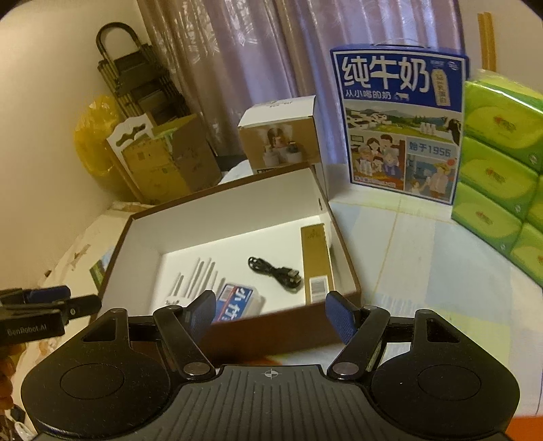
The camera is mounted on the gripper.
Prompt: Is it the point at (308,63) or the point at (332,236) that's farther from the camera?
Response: point at (308,63)

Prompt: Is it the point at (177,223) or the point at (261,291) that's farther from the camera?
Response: point at (177,223)

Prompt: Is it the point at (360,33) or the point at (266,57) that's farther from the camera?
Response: point at (266,57)

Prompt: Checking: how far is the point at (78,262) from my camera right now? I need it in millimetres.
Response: 1128

